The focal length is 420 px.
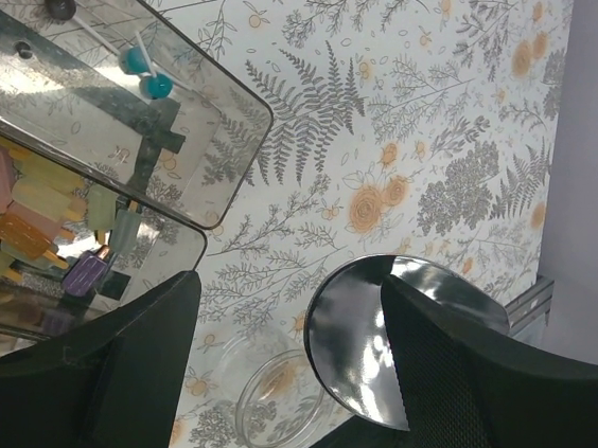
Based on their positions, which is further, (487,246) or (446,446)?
(487,246)

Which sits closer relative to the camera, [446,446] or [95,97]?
[446,446]

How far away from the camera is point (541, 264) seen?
69.6cm

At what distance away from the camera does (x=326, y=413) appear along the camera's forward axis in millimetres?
428

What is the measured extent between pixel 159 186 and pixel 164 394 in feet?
0.586

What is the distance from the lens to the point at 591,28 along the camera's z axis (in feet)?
1.775

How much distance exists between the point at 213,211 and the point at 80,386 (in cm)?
23.1

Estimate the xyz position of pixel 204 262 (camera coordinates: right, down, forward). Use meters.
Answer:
(-0.069, 0.028, 0.300)

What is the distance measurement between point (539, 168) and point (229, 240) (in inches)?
18.71

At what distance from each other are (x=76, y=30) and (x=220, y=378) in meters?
0.262

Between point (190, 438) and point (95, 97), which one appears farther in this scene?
point (190, 438)

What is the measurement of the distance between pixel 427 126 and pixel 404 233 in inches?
4.29

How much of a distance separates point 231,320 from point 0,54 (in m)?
0.224

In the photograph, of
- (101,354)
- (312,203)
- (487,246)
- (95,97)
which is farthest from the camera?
(487,246)

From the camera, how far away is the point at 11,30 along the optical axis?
20.3 cm

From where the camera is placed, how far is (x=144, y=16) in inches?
9.34

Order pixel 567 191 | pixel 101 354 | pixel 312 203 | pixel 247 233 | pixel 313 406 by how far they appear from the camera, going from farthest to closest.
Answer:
pixel 567 191, pixel 313 406, pixel 312 203, pixel 247 233, pixel 101 354

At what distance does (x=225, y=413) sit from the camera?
1.135 feet

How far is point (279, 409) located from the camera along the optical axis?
38.3 centimetres

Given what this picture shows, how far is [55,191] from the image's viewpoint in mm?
223

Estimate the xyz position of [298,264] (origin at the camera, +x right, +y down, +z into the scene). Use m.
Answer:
(-0.001, 0.034, 0.354)

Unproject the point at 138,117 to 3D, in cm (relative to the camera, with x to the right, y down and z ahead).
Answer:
(-9.7, -6.4, 24.9)

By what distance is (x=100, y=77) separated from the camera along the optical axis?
0.759 ft
